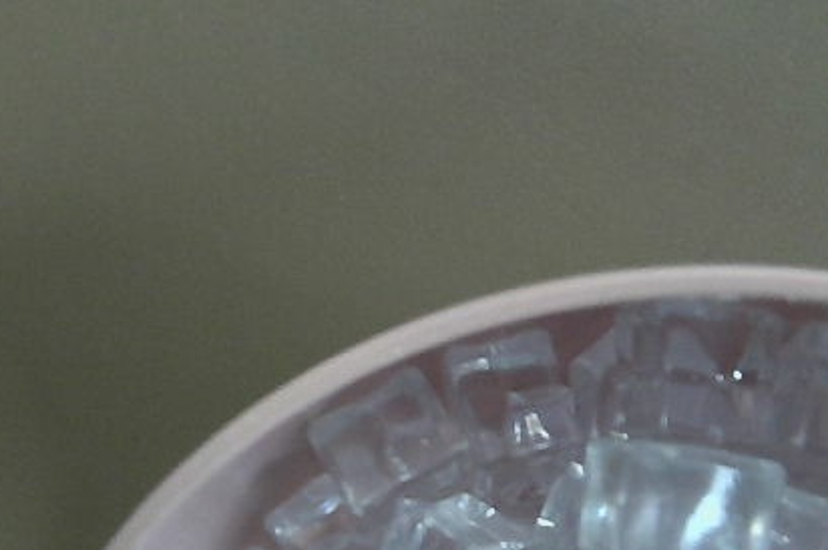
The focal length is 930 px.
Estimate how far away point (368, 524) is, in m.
0.177
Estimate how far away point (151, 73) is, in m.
0.208
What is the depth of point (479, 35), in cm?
20.0
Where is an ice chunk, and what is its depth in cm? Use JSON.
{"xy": [392, 442], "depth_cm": 17.2}
